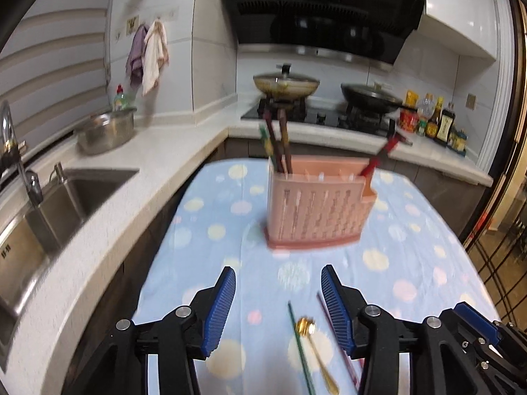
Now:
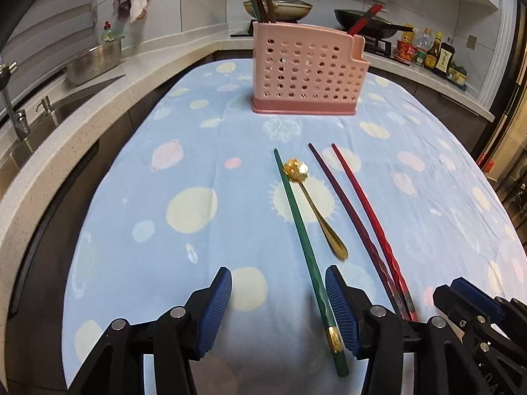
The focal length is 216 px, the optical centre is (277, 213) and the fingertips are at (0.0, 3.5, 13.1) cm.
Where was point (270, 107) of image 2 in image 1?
[283, 245]
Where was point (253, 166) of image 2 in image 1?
[271, 319]
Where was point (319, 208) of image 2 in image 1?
[322, 357]
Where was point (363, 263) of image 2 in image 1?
out of view
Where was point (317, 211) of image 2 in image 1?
[320, 361]
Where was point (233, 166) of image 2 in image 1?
[255, 321]
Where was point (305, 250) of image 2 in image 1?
[310, 391]
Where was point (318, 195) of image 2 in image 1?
[322, 346]
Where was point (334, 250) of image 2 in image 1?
[330, 391]
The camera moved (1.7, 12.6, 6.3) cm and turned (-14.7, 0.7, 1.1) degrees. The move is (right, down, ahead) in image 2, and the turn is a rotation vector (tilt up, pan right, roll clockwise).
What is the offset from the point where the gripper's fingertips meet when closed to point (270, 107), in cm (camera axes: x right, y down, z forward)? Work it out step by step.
Match in image 1: (283, 245)
Lens distortion: too large to triangulate
Depth ≈ 30.8 cm
Right of the camera ≈ -1.1 cm
Down from the camera ≈ -16.6 cm
Offset = (right, down, depth) − fingertips = (-1.1, -16.6, 30.8) − (0.0, 3.5, 13.1) = (-1.1, -20.1, 17.7) cm
Between the fingers? no
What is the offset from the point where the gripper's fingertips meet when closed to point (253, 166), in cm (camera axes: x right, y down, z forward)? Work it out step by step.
Match in image 1: (271, 319)
Lens distortion: too large to triangulate
Depth ≈ 23.3 cm
Right of the camera = (x − centre x) × depth ÷ focal length = (253 − 277) × 23.3 ÷ 216 = -2.6 cm
Down from the camera = (y − centre y) × depth ÷ focal length = (166 − 213) × 23.3 ÷ 216 = -5.1 cm
Offset = (right, down, depth) − fingertips = (-2.6, -5.1, 23.3) − (0.0, 3.5, 13.1) = (-2.6, -8.6, 10.2) cm
Between the fingers? no
